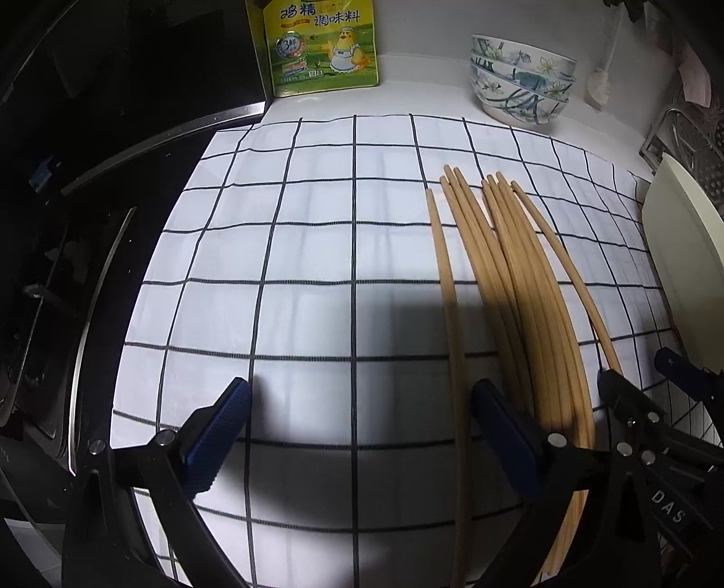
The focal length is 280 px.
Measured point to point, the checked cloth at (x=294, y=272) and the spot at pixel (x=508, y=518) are 16.2cm apart.
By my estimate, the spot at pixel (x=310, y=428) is 10.7cm from the camera.
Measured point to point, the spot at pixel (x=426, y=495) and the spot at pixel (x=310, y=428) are 5.7cm apart.
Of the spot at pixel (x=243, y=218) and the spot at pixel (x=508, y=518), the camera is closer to the spot at pixel (x=508, y=518).
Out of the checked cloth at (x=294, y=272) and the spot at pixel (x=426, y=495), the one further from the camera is the checked cloth at (x=294, y=272).
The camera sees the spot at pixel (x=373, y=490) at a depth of 9.5cm.
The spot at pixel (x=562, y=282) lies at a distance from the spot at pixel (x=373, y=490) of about 15.3cm.
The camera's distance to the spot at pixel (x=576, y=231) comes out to 15.4cm.
